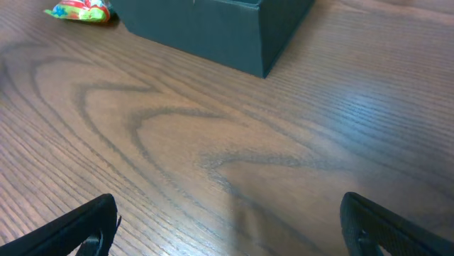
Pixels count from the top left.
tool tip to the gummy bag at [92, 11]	0.35 m
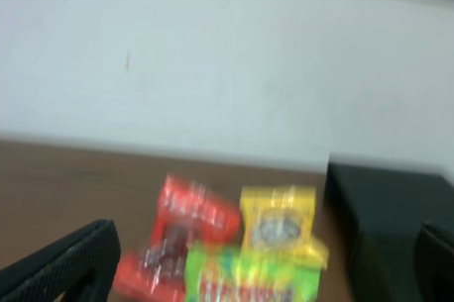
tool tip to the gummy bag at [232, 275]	0.27 m
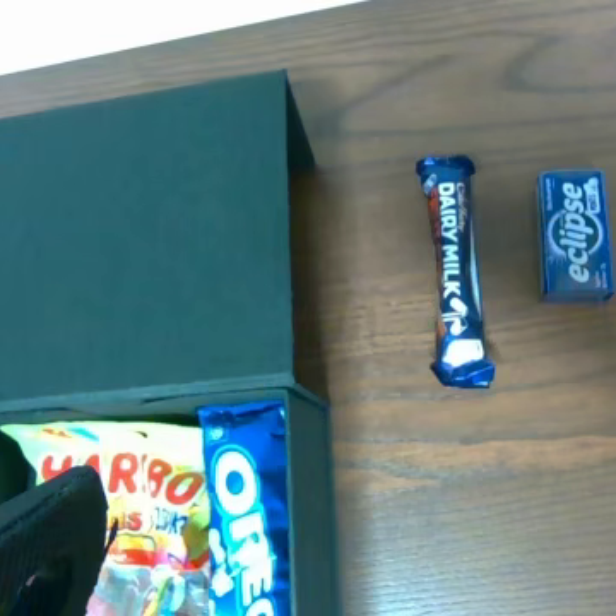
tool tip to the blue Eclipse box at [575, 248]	0.26 m
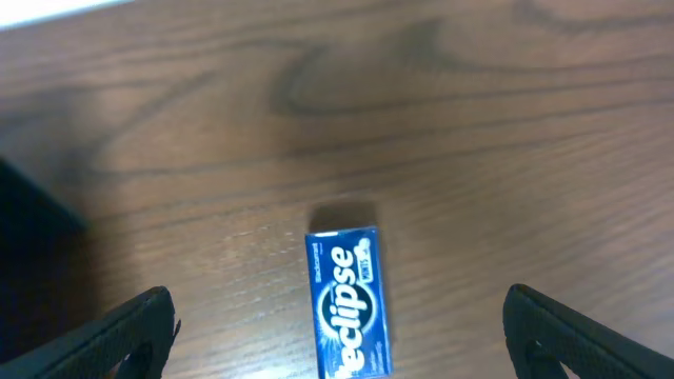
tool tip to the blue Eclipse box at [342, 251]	0.09 m
